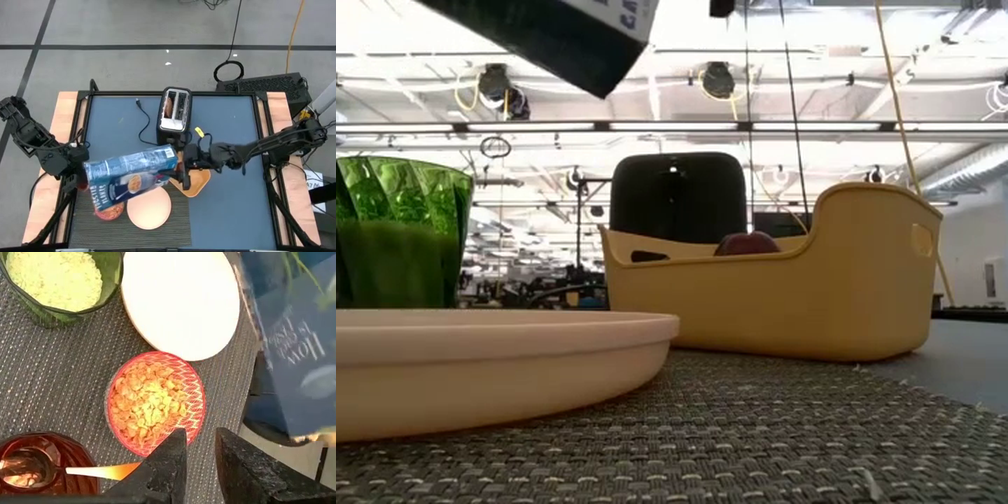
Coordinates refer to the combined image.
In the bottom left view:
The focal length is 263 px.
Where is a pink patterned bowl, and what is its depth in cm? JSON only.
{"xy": [154, 401], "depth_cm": 28.8}
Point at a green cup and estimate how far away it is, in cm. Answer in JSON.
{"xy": [63, 279], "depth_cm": 21.9}
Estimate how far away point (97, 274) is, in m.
0.228
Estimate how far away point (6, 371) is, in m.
0.262
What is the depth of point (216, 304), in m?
0.390
